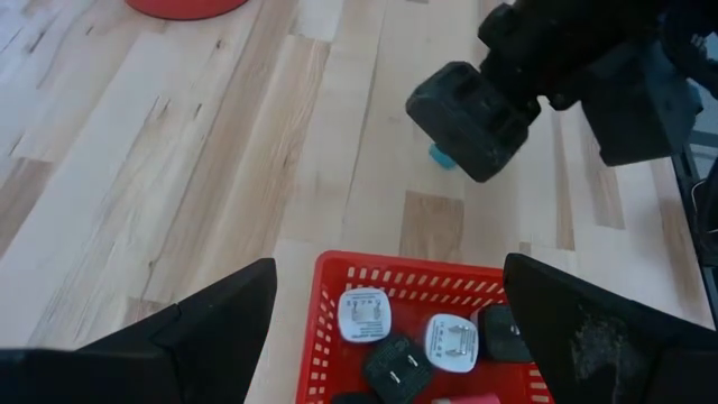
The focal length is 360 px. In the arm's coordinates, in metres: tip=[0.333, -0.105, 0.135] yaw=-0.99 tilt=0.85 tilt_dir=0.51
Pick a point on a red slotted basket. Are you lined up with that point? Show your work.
Red slotted basket: at (430, 287)
Where the gripper would land if lowered vertically: (365, 330)
Offset right in the image ≈ 0.039 m
Offset up in the image ≈ 0.026 m
Image right, in the arm's axes = (cos(yaw), sin(yaw)) = (cos(-0.99), sin(-0.99)) = (0.549, -0.836)
Image up, in the arm's axes = (-sin(yaw), cos(yaw)) = (0.836, 0.549)
Move = offset right × image right + offset up × image up = 0.039 × (0.549, -0.836) + 0.026 × (0.836, 0.549) = (0.043, -0.018) m
Goal = tip + move = (0.333, -0.105) + (0.043, -0.018) = (0.376, -0.123) m
Length of the move = √(0.043² + (-0.018)²) = 0.047 m
Lined up (within 0.02 m)? 0.047 ≥ 0.02, so no
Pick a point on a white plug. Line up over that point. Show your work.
White plug: at (365, 310)
Where the gripper would land if lowered vertically: (365, 330)
Offset right in the image ≈ 0.000 m
Offset up in the image ≈ 0.011 m
Image right, in the arm's axes = (cos(yaw), sin(yaw)) = (cos(-0.99), sin(-0.99)) = (0.549, -0.836)
Image up, in the arm's axes = (-sin(yaw), cos(yaw)) = (0.836, 0.549)
Move = offset right × image right + offset up × image up = 0.000 × (0.549, -0.836) + 0.011 × (0.836, 0.549) = (0.009, 0.006) m
Goal = tip + move = (0.333, -0.105) + (0.009, 0.006) = (0.342, -0.099) m
Length of the move = √(0.009² + 0.006²) = 0.011 m
Lined up already (within 0.02 m)? 0.011 < 0.02, so yes
